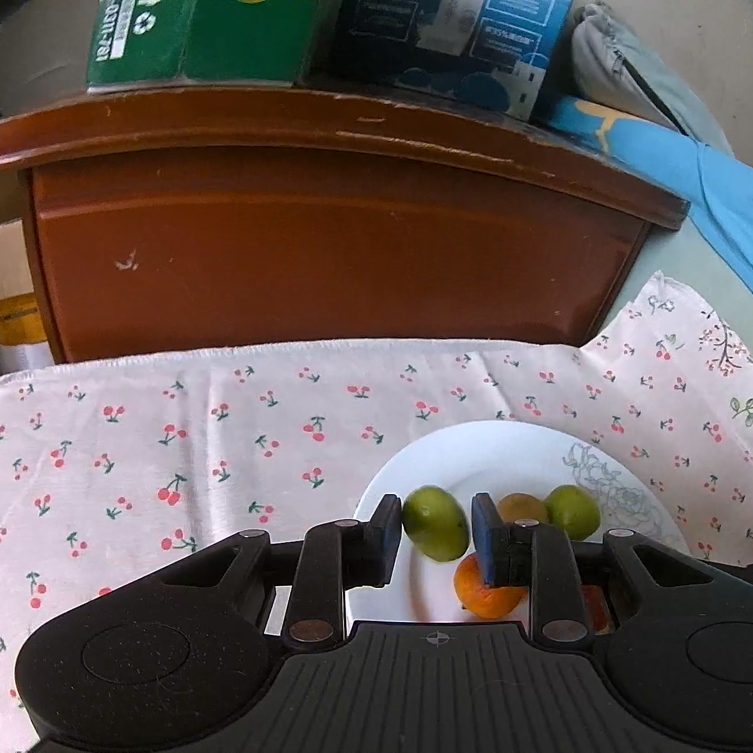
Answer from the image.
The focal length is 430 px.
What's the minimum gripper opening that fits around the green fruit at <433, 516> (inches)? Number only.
0.8
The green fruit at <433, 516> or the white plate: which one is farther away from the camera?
white plate
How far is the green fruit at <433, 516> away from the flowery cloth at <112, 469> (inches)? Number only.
6.8
